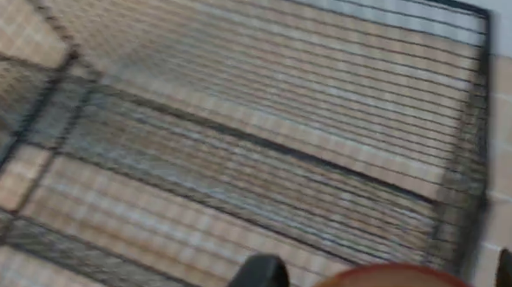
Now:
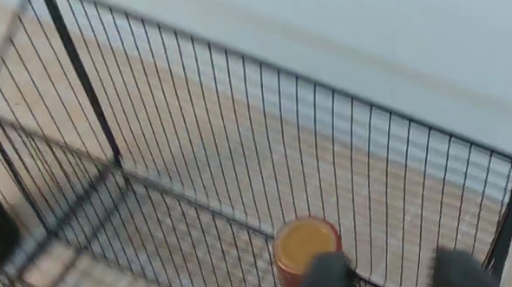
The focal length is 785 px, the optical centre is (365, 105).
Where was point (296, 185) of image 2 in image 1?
[272, 56]
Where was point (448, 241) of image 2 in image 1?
[441, 98]
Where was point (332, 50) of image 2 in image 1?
out of view
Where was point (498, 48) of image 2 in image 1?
out of view
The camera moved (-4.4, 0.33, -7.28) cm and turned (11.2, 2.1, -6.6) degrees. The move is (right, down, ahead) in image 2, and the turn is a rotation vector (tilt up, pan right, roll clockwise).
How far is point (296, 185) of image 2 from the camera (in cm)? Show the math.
In image 1: (272, 56)
Lens distortion: small
With the camera's turn undone = (272, 56) rotated by (-11.2, -2.1, 6.6) degrees = (239, 198)
Shift in x = 239 - 296 = -57 px
Pixels from centre = 239 - 365 = -126 px
Depth = (focal length × move right - pixels from centre × move ahead) / shift = (785 × (-4.4) - (-126) × (-7.28)) / (-57) = (-3454 - 917.28) / (-57) = -4371.28 / (-57) = 76.7 cm
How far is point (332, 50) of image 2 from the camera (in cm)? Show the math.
In image 1: out of view, so can't triangulate
Estimated depth ≈ 66.2 cm
